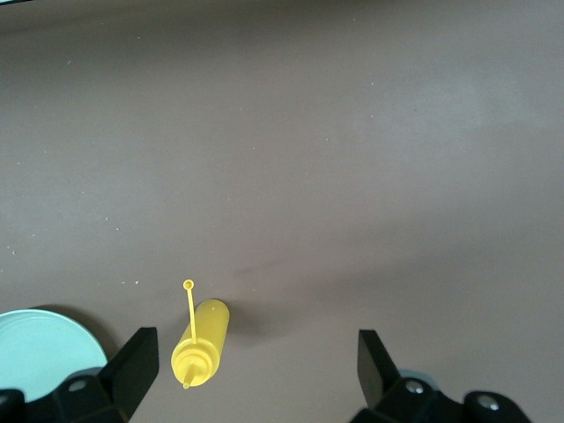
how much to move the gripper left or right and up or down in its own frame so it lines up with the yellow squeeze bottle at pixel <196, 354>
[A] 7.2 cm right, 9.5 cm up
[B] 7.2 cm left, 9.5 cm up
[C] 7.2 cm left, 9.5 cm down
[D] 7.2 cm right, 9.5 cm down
[C] 7.2 cm left, 9.5 cm down
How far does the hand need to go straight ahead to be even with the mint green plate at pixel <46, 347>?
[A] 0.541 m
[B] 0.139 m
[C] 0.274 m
[C] 0.274 m
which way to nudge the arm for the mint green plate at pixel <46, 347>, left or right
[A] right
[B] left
[B] left
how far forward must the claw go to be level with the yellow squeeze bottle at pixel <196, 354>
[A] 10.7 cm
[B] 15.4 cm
[B] 15.4 cm
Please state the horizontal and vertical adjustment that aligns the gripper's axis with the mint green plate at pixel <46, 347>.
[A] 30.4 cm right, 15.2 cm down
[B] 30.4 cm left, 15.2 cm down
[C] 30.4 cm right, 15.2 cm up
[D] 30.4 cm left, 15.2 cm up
[B] 30.4 cm left, 15.2 cm down
